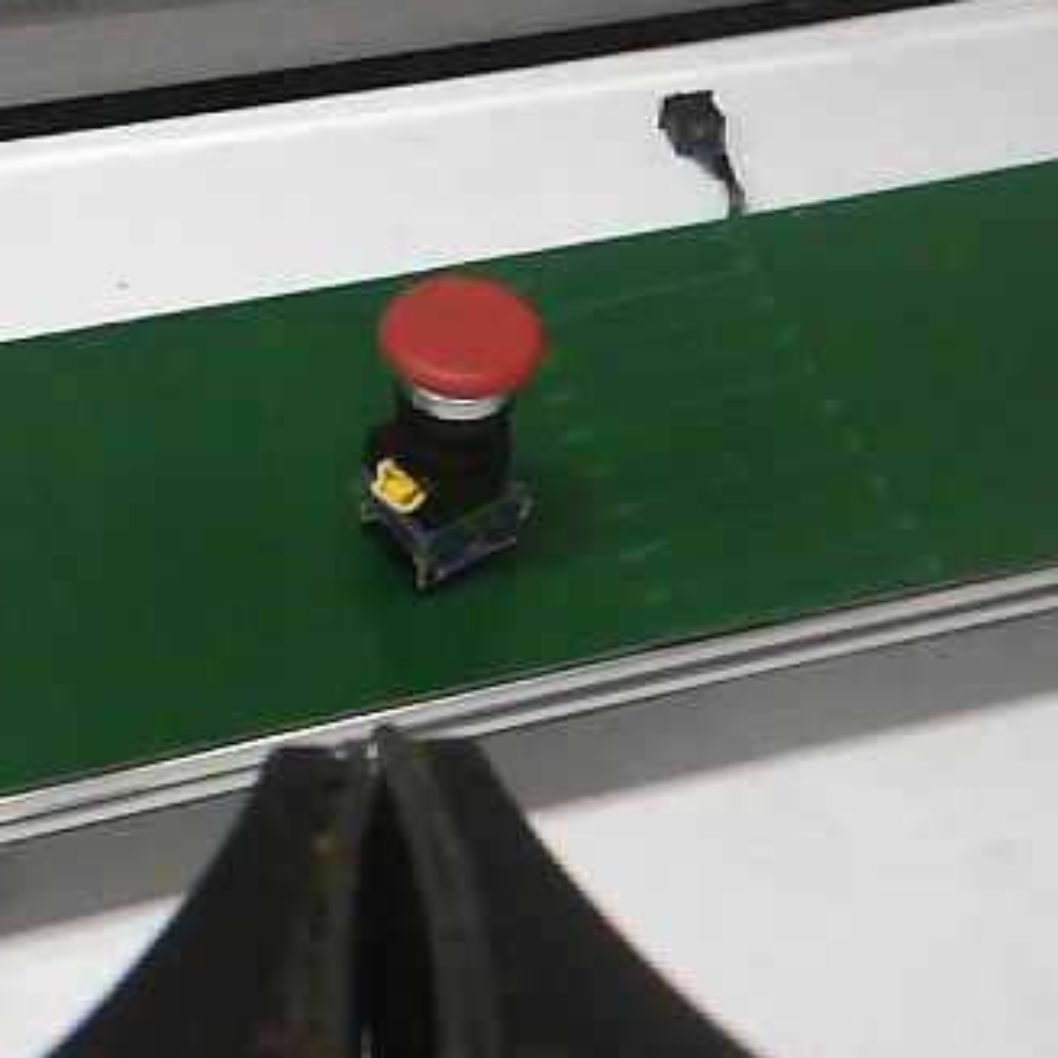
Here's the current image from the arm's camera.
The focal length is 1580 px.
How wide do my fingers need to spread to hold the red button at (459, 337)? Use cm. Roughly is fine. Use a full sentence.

The span of the red button at (459, 337) from edge to edge is 4 centimetres.

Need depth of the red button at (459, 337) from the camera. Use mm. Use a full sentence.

The red button at (459, 337) sits 348 millimetres from the camera.

